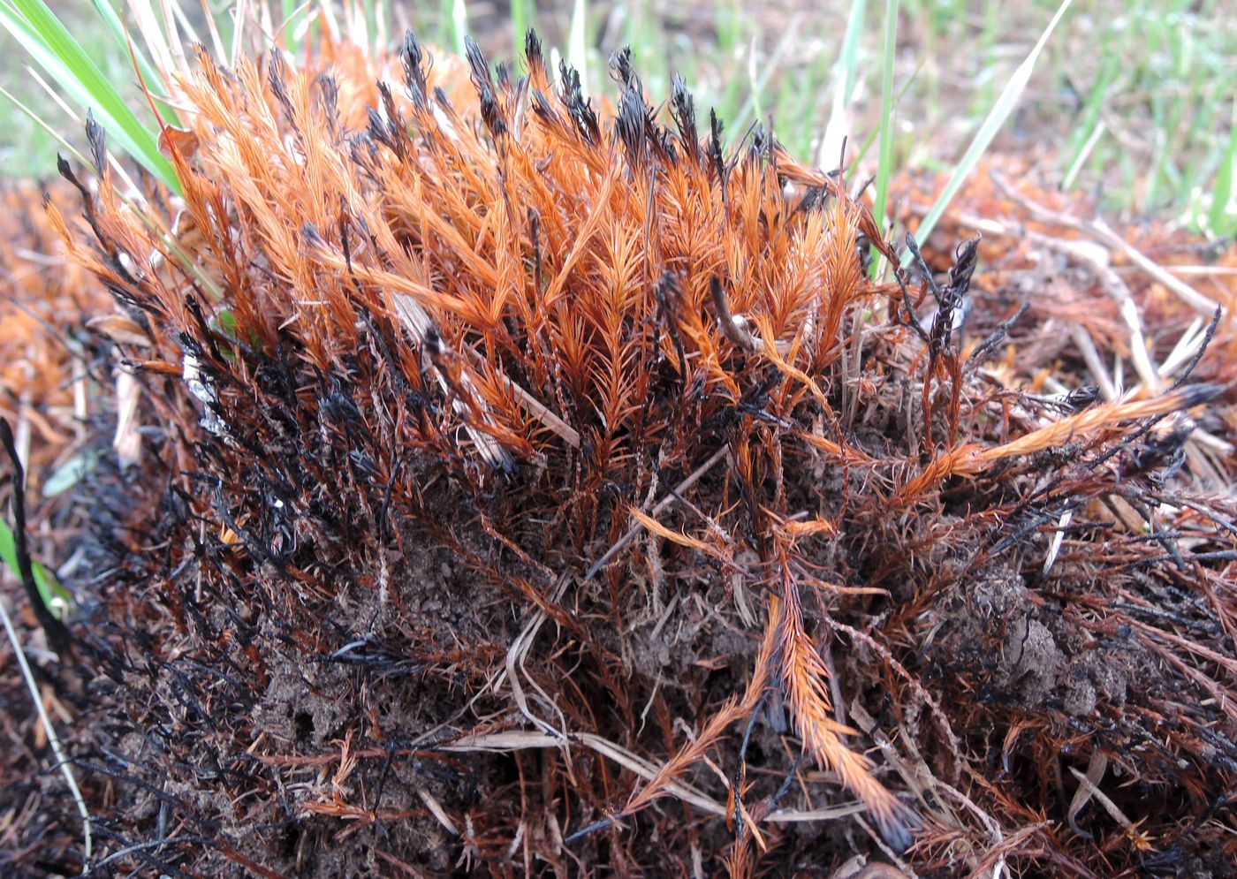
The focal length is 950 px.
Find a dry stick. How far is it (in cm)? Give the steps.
Location: (1111, 242)
Edge pixels: (992, 176), (1215, 306)
Size in the image = √((1215 − 992)² + (306 − 176)²) = 258 px
Actual size ≈ 4.5 cm
Distance from the camera = focal length × actual size ÷ size in the image = 950 × 4.5 ÷ 258 = 16.6 cm
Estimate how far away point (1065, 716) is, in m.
0.11
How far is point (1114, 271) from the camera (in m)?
0.17
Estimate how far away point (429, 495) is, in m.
0.12
